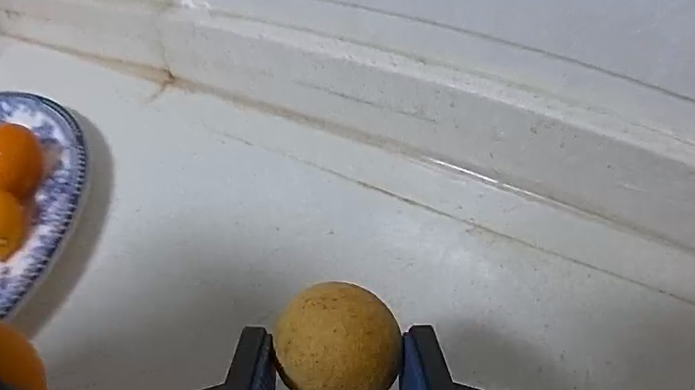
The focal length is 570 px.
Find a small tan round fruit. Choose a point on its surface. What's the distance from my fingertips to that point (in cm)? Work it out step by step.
Where the fingertips would meet: pixel (341, 345), depth ≈ 12.9 cm
Small tan round fruit: pixel (335, 331), depth ≈ 11.0 cm
Forward = object depth - fingertip depth = 11.0 - 12.9 = -1.9 cm
Right of the fingertips ≈ -0.1 cm
Down from the fingertips ≈ -0.8 cm
Straight-line distance = sqrt(forward^2 + right^2 + down^2) = sqrt((-1.9)^2 + (-0.1)^2 + (-0.8)^2) = 2.1 cm
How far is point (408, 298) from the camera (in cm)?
21.0
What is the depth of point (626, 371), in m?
0.180
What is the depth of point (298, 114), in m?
0.288
